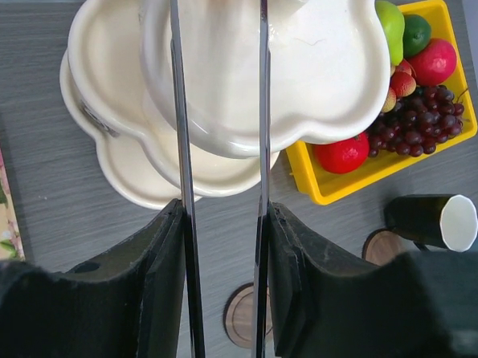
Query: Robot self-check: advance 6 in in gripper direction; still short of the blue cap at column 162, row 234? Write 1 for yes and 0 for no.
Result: I can't answer that: there isn't a blue cap in the photo.
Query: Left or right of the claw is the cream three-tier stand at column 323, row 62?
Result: right
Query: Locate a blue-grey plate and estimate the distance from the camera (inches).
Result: I'd need a view that shows the blue-grey plate, and this one doesn't.
